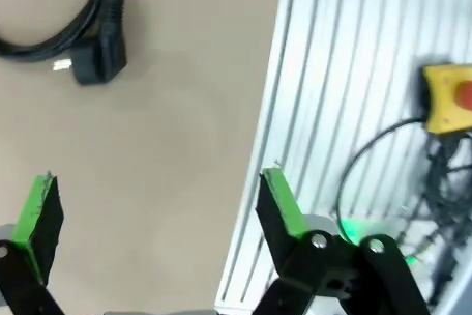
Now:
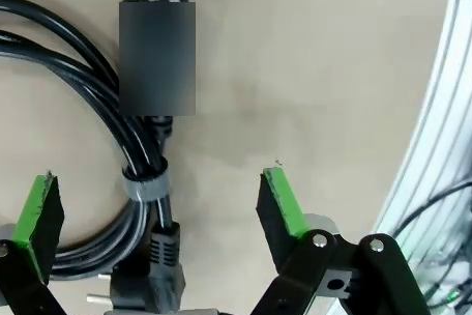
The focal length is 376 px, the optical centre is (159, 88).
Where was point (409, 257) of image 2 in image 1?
[371, 205]
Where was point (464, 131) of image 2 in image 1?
[399, 63]
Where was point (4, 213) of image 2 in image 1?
[10, 19]
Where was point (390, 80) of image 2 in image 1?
out of view
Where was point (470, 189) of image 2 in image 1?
[420, 127]
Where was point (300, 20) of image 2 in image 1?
out of view
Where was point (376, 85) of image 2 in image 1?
out of view
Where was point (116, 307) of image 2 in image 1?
[74, 71]
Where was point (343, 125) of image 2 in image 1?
out of view
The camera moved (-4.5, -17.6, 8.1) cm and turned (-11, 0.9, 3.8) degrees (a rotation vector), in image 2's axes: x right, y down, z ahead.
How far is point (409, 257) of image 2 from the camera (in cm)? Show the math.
Same point in image 1: (371, 205)
Lens distortion: too large to triangulate
Estimated depth: about 39.5 cm
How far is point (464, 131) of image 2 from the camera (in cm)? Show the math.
Same point in image 1: (399, 63)
Lens distortion: too large to triangulate
Estimated depth: about 31.6 cm
